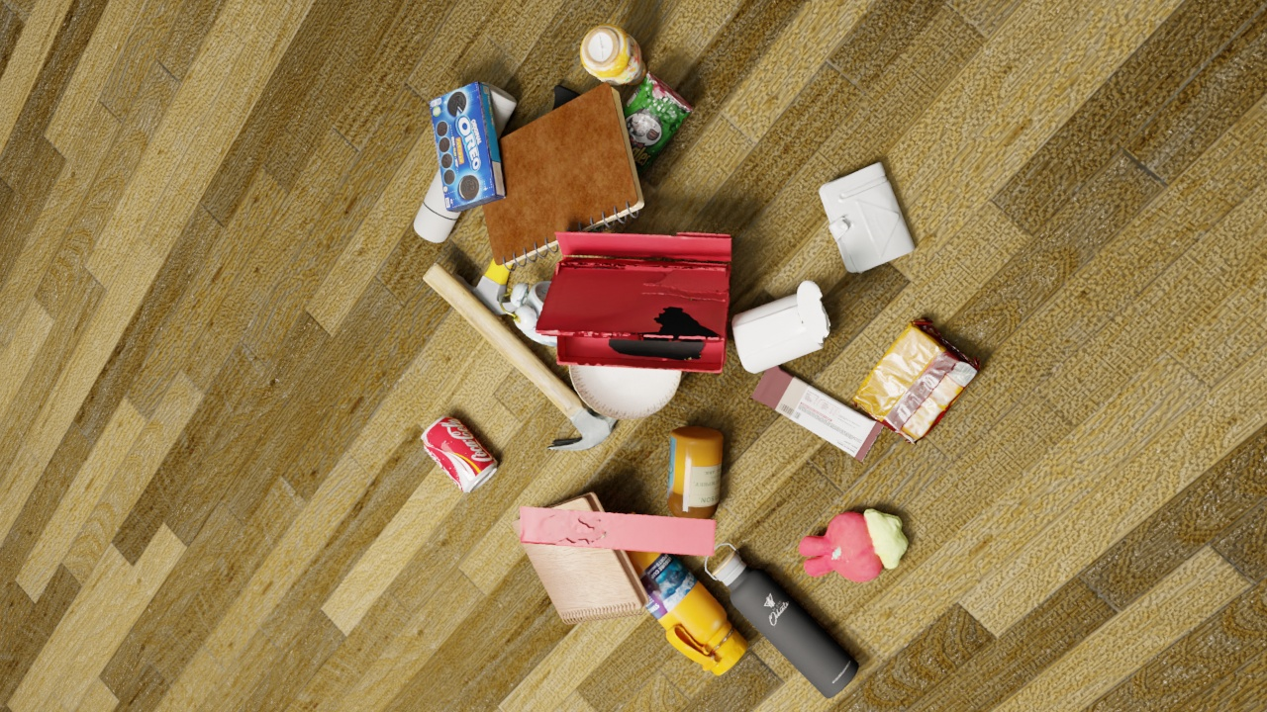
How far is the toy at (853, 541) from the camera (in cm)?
113.0
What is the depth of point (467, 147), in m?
1.151
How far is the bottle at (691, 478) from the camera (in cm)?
117.9
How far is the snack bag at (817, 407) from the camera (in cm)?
113.4
